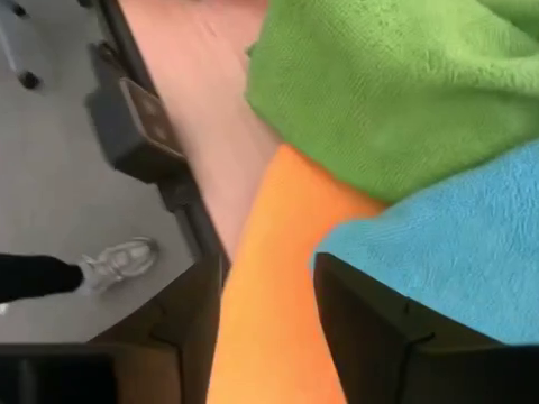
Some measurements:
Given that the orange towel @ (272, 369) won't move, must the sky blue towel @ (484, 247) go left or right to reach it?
left

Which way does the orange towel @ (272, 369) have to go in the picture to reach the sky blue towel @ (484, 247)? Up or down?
up

